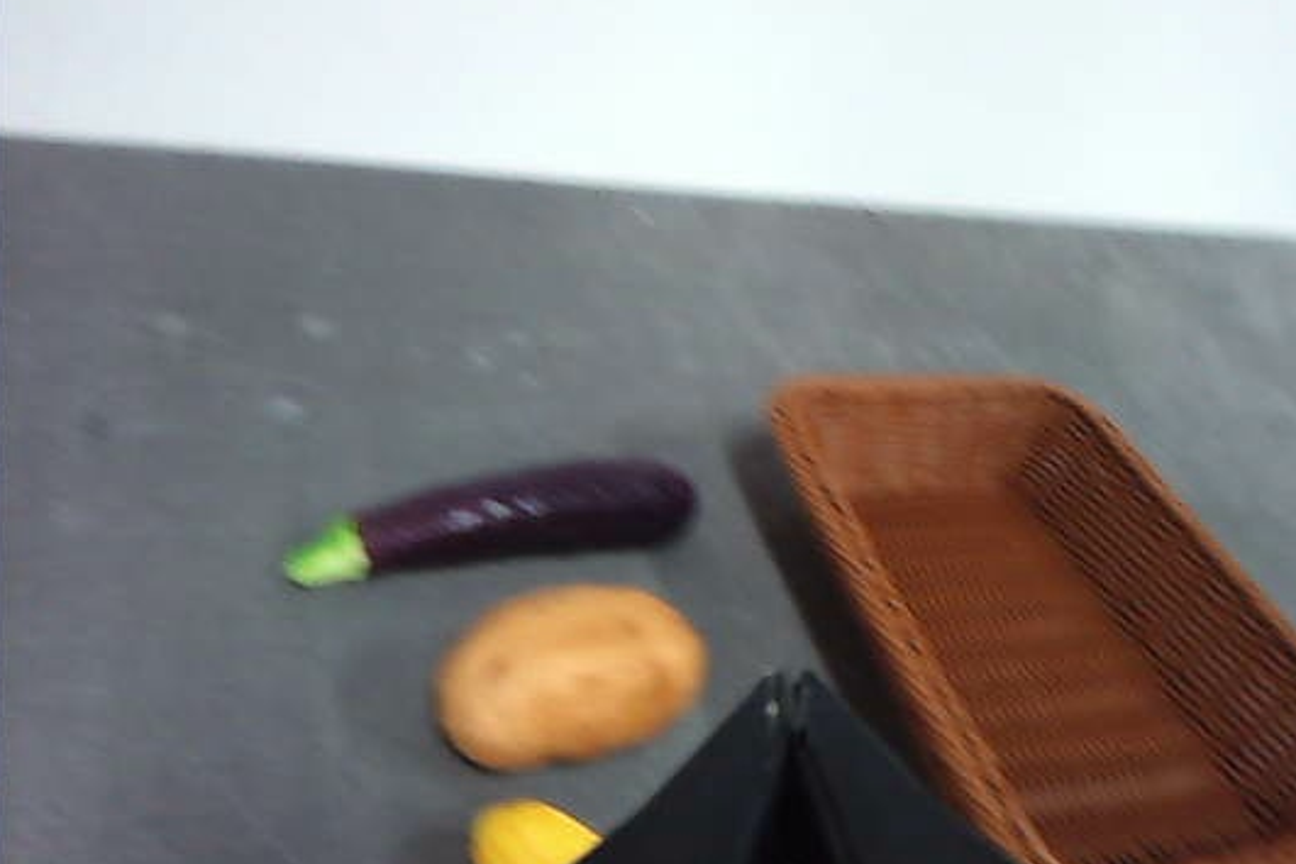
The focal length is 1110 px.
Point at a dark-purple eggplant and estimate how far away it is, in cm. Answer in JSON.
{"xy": [489, 518], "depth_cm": 45.5}
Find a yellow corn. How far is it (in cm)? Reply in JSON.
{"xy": [535, 850], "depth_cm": 34.0}
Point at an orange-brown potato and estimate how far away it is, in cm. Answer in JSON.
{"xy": [572, 672], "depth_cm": 37.6}
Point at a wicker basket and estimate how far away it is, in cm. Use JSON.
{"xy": [1089, 630], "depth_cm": 53.6}
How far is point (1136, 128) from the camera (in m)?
0.92
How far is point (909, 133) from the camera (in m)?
0.84
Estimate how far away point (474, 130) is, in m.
0.72
